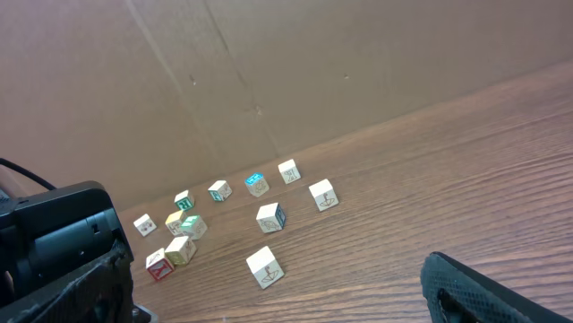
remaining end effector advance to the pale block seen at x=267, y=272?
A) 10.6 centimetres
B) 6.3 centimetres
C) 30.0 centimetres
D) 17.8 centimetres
D)
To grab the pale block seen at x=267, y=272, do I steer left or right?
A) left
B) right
A)
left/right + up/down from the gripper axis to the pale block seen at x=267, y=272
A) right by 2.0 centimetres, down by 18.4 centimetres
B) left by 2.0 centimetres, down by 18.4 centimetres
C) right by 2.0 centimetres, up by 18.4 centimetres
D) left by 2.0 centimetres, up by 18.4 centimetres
B)
